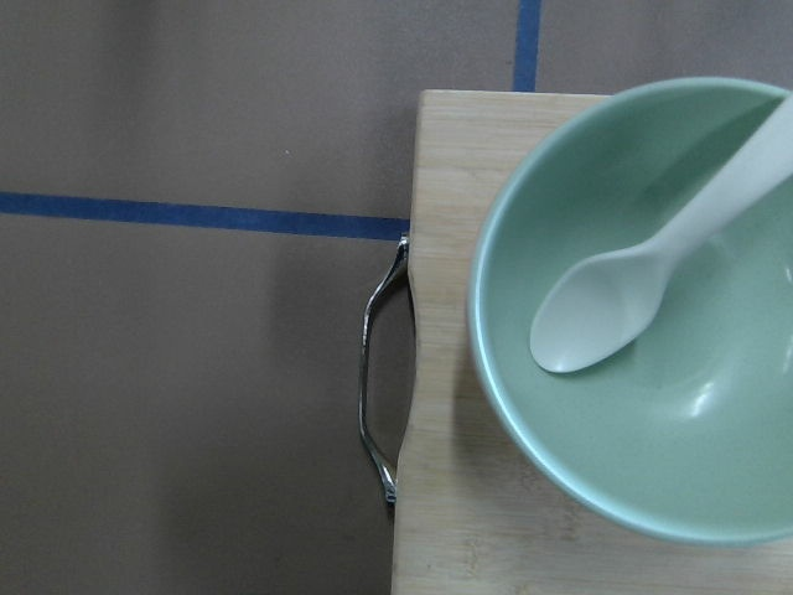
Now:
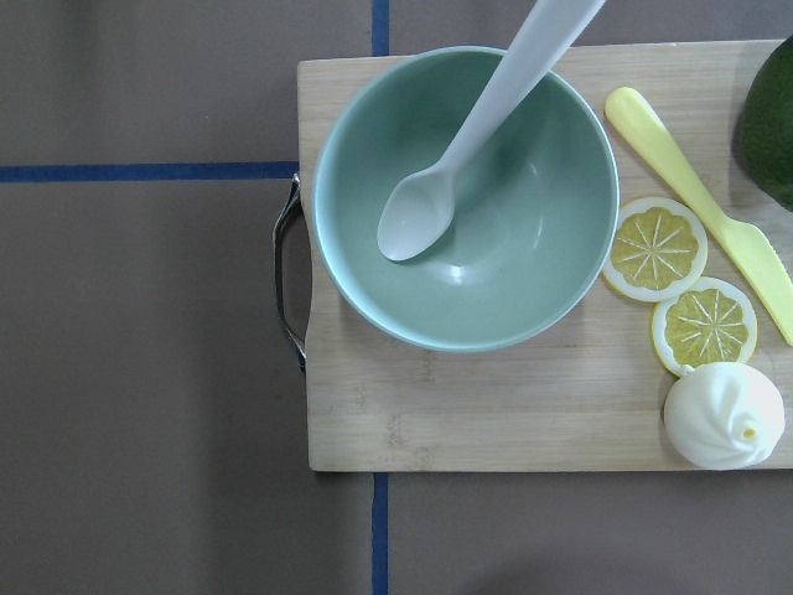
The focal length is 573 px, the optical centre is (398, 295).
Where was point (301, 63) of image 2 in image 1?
[426, 93]
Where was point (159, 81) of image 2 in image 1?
[229, 100]
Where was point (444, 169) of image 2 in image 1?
[659, 251]
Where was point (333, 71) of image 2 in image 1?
[468, 106]
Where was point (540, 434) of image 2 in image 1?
out of view
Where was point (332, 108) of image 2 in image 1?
[463, 154]
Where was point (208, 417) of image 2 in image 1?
[247, 558]
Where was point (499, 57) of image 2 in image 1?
[768, 99]
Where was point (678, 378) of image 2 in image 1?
out of view
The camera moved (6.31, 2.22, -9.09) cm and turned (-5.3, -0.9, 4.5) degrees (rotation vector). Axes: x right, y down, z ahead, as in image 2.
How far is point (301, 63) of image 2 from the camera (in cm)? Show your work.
In image 1: (426, 93)
Lens distortion: small
With the camera's turn undone = (426, 93) rotated by (5.3, 0.9, -4.5) degrees = (418, 29)
Disparity in x = 418 − 301 = 117 px
Pixels from centre = 418 − 398 = 20 px
Depth = (focal length × move right − pixels from centre × move ahead) ÷ disparity = (573 × 6.31 − 20 × (-9.09)) ÷ 117 = (3615.63 − (-181.8)) ÷ 117 = 3797.43 ÷ 117 = 32.5 cm
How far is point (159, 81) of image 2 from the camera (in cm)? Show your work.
In image 1: (229, 100)
Lens distortion: small
With the camera's turn undone = (229, 100) rotated by (5.3, 0.9, -4.5) degrees = (216, 54)
Disparity in x = 216 − 159 = 57 px
Pixels from centre = 216 − 398 = -182 px
Depth = (focal length × move right − pixels from centre × move ahead) ÷ disparity = (573 × 6.31 − (-182) × (-9.09)) ÷ 57 = (3615.63 − 1654.38) ÷ 57 = 1961.25 ÷ 57 = 34.4 cm
